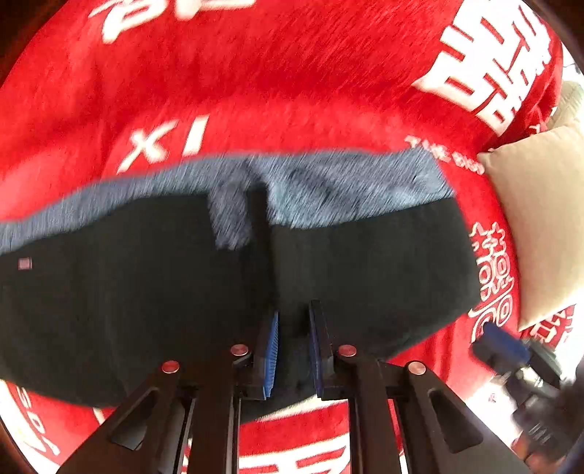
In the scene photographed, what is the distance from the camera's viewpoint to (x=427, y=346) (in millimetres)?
187

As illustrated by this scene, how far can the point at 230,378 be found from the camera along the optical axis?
0.204ft

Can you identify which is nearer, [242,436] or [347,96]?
[242,436]

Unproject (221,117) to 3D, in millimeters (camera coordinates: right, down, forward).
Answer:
(-77, -139, 202)

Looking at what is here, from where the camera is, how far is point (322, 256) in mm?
146

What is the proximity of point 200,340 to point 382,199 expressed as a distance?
15.9 cm

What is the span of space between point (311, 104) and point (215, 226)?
19.1 centimetres

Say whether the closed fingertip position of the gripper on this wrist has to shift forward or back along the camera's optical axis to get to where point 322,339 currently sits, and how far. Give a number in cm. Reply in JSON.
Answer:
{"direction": "back", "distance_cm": 4.3}

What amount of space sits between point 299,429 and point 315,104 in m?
0.337

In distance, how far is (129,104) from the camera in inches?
6.29

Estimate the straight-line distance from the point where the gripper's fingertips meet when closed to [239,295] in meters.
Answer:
0.036

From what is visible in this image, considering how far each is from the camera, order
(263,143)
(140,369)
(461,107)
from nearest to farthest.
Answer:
(140,369) < (263,143) < (461,107)

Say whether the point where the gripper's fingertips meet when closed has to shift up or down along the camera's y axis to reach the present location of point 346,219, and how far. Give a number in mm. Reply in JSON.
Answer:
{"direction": "up", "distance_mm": 55}

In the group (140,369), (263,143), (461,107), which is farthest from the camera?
(461,107)

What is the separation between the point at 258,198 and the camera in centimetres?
14.7

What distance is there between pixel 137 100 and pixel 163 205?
0.496 feet

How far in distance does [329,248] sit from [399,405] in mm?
105

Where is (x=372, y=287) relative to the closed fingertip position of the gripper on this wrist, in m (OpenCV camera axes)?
(0.053, -0.009, 0.014)

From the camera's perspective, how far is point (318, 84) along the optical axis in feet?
0.684

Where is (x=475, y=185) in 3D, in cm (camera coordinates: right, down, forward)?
(31.8, -11.1, 29.0)

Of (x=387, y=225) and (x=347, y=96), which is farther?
(x=347, y=96)

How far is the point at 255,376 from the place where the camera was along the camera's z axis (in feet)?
0.219

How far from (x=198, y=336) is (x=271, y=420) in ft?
0.306

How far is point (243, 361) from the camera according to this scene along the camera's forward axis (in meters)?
0.072

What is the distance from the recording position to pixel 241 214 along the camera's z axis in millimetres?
148

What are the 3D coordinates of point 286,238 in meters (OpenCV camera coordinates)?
(-0.005, -0.007, 0.144)

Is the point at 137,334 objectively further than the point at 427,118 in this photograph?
No
